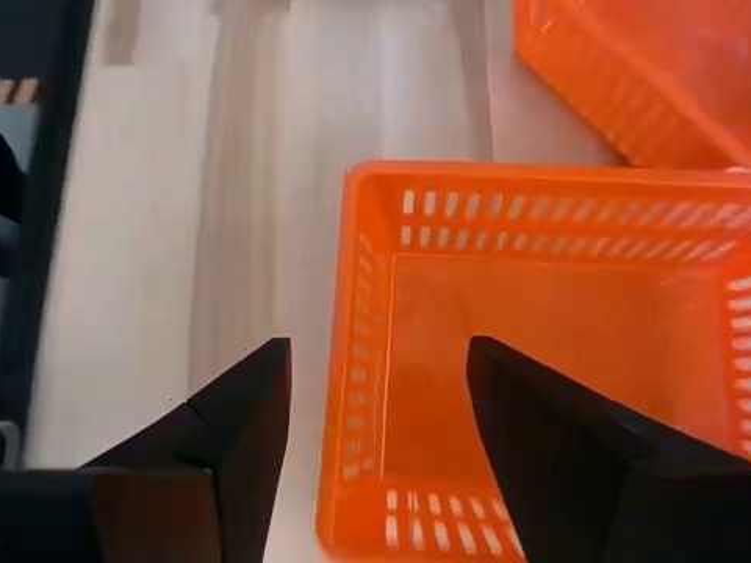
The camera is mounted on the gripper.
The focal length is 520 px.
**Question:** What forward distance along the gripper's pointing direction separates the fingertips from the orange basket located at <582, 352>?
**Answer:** 7 cm

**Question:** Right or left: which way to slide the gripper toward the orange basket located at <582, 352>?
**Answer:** right

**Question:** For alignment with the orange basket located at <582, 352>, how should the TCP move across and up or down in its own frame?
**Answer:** right by 8 cm / down by 4 cm

